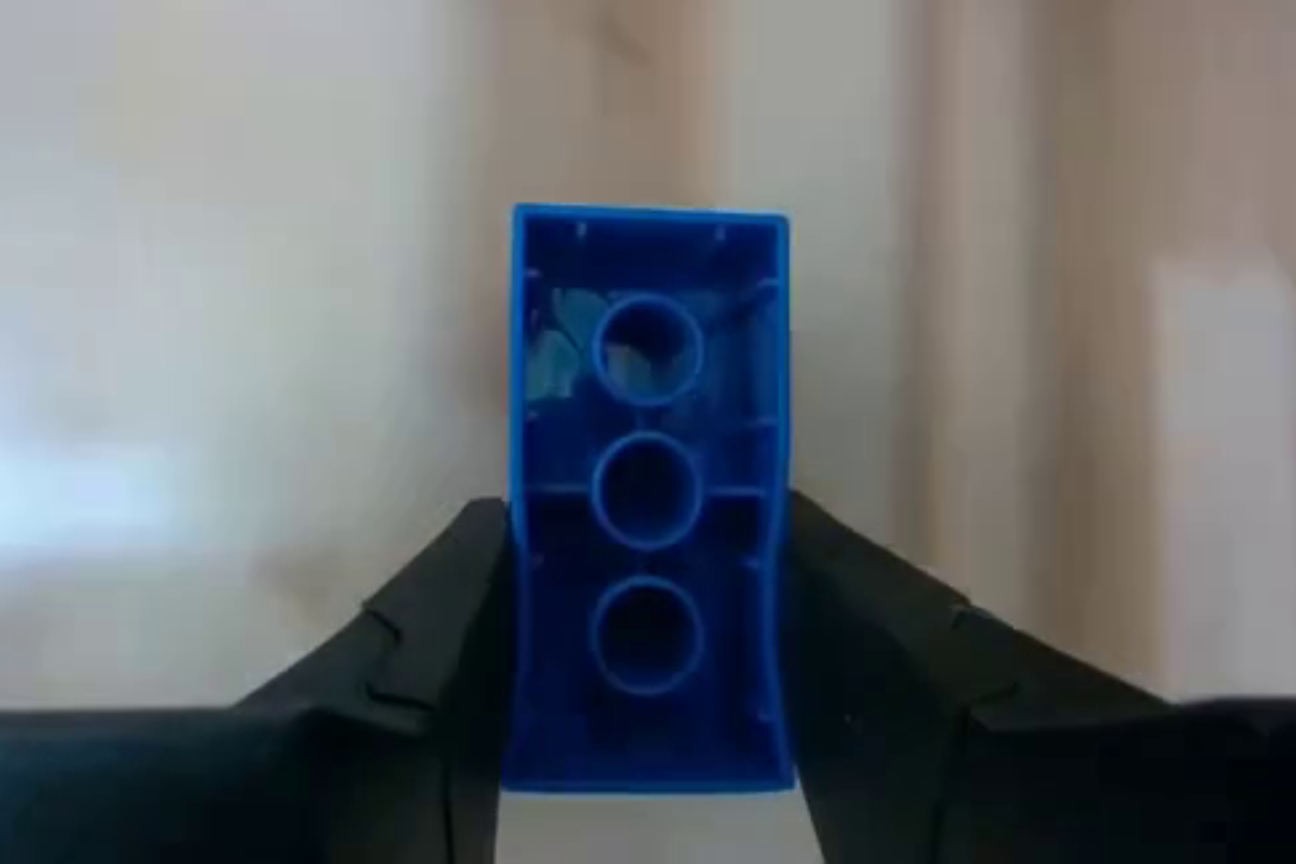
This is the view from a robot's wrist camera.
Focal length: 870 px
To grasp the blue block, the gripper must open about 3.0cm.
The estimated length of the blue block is 6.5cm.
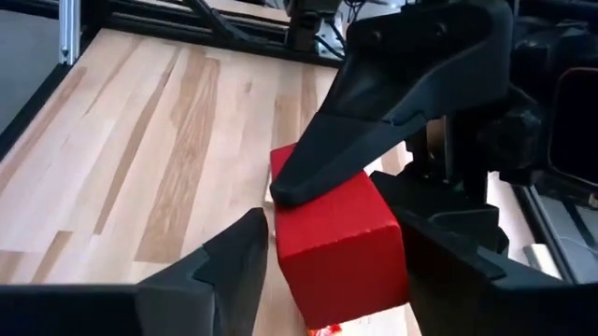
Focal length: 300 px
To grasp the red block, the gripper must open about 3.1cm.
